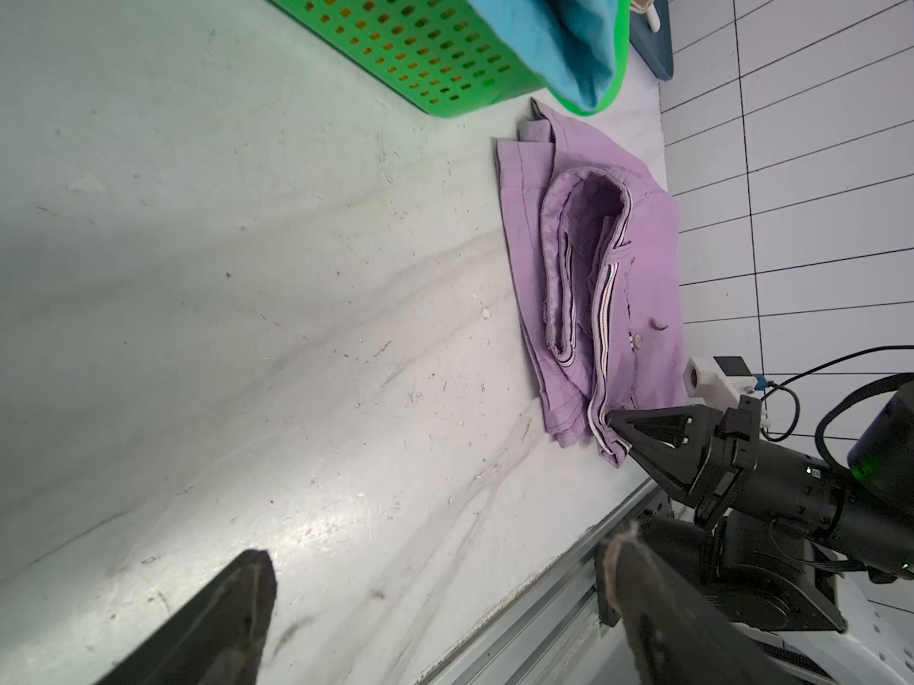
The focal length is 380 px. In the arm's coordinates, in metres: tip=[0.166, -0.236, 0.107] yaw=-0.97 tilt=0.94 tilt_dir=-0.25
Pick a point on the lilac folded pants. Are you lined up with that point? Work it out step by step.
Lilac folded pants: pixel (580, 249)
Going straight down, the gripper lands at: (422, 557)
Error right in the image ~ 0.255 m
Error up in the image ~ 0.144 m
Image right, in the arm's axes = (cos(yaw), sin(yaw)) = (cos(-0.97), sin(-0.97)) = (0.565, -0.825)
Image up, in the arm's axes = (-sin(yaw), cos(yaw)) = (0.825, 0.565)
Move = error right * image right + error up * image up = 0.255 * (0.565, -0.825) + 0.144 * (0.825, 0.565) = (0.263, -0.129) m
Goal = tip + move = (0.166, -0.236) + (0.263, -0.129) = (0.429, -0.365) m
Length of the move = sqrt(0.263**2 + (-0.129)**2) = 0.293 m
Lined up (within 0.02 m)? 0.293 >= 0.02, so no
